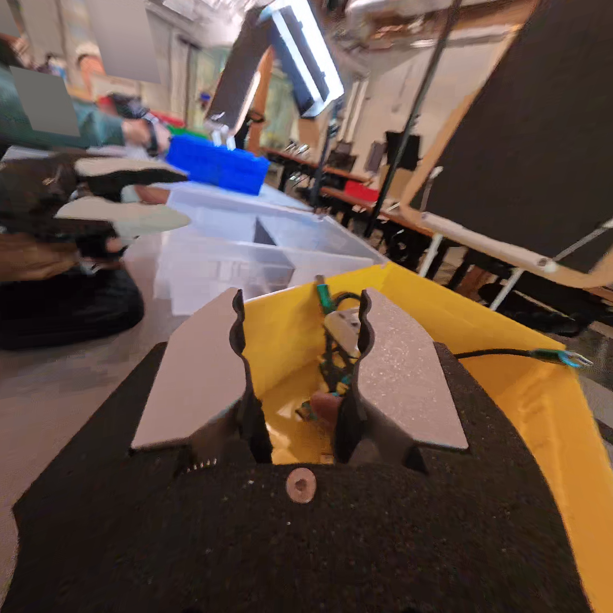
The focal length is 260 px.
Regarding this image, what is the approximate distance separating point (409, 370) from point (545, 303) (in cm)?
192.4

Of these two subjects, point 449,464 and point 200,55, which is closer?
point 449,464

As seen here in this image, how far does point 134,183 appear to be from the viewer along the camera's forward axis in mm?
248

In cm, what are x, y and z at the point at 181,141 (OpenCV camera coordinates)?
(-35.6, -47.0, 74.0)

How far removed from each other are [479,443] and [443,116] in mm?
5685

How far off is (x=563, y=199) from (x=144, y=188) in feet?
1.740

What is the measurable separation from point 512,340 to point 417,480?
0.312m

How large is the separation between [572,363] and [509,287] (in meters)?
0.262

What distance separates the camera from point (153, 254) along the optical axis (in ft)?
1.348

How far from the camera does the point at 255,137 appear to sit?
4.712m

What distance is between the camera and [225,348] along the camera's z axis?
87 millimetres

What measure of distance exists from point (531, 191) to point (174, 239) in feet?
1.593

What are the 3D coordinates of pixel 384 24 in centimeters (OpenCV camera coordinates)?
(115.7, -415.2, 383.4)

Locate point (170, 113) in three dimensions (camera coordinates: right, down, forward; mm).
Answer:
(-2619, -3696, 4988)

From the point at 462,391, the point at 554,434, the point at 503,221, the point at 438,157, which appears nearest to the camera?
the point at 462,391

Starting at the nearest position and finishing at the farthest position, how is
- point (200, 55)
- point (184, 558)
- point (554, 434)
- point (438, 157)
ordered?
point (184, 558)
point (554, 434)
point (438, 157)
point (200, 55)

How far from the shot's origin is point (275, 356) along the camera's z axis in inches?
8.95

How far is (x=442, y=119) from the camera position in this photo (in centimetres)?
427.8

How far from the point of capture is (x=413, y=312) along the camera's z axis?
1.157 feet

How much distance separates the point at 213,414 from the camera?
0.218 feet

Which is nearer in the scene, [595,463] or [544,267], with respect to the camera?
[595,463]

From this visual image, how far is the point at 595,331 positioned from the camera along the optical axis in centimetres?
326.8

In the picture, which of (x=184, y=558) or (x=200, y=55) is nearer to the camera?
(x=184, y=558)
